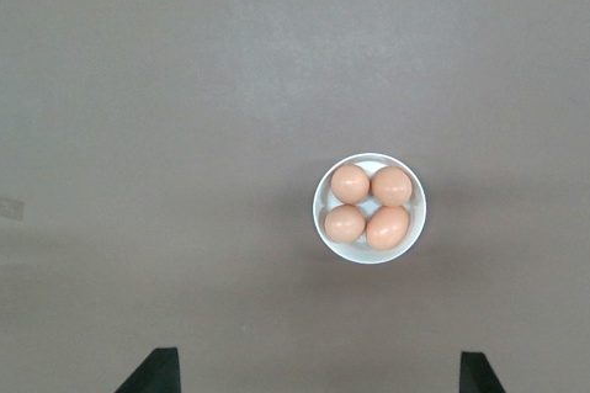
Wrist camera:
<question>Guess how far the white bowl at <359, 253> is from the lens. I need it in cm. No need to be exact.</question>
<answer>Around 51 cm.</answer>
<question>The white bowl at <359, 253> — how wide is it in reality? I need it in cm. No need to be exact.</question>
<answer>I'd say 12 cm.</answer>
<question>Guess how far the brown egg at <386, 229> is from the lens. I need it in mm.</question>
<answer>Roughly 495 mm.</answer>
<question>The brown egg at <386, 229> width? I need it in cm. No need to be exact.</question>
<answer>Best guess: 4 cm.</answer>
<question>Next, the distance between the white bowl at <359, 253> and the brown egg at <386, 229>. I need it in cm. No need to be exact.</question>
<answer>I'd say 4 cm.</answer>
